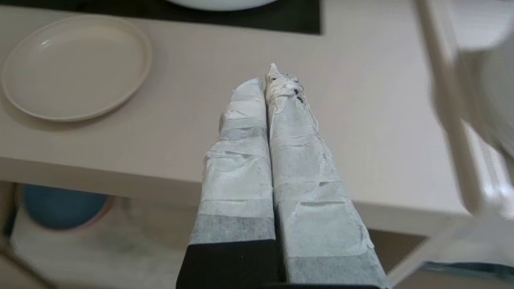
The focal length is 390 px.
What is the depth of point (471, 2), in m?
0.656
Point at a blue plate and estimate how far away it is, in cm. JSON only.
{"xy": [62, 208], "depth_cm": 85.8}
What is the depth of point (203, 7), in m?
0.611
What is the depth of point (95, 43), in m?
0.579
